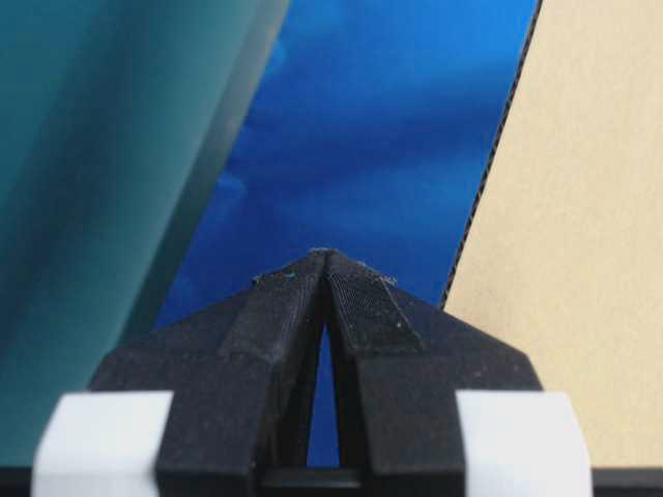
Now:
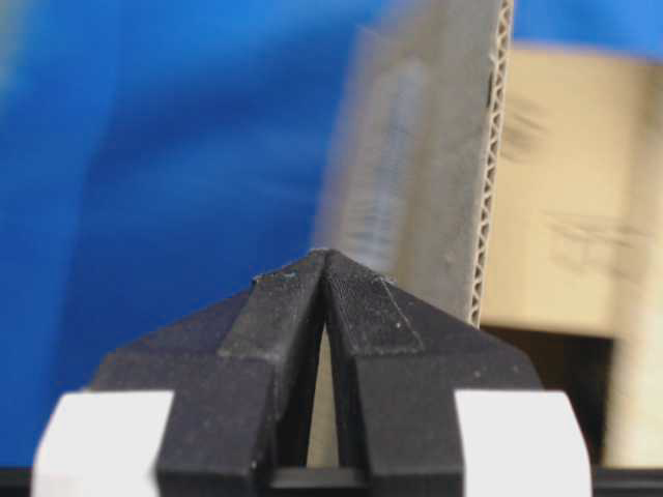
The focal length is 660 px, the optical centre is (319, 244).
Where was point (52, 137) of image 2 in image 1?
[340, 148]
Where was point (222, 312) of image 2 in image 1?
on the gripper
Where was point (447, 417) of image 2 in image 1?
on the gripper
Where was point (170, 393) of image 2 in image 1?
on the gripper
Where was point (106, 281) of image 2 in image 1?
hidden
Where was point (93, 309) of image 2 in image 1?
hidden
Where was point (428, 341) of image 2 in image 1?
on the gripper
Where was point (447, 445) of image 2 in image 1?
on the gripper
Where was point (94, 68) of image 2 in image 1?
[394, 85]
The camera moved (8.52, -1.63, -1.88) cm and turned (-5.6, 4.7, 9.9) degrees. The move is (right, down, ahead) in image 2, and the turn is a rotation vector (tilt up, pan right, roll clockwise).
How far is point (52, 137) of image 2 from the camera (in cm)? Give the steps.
Same point in image 1: (340, 148)
Lens distortion: small
Without the rotation = (340, 148) rotated by (5.6, -4.7, -9.9) degrees = (263, 83)
Shift in x = 263 - 52 = 211 px
Pixels from centre = 263 - 319 = -56 px
Depth = (focal length * move right - pixels from centre * move ahead) / shift = (660 * 8.52 - (-56) * (-1.88)) / 211 = (5623.2 - 105.28) / 211 = 5517.92 / 211 = 26.2 cm
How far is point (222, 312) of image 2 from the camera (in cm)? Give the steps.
Same point in image 1: it moves with the camera, so can't triangulate
Depth by eye ≈ 9.7 cm
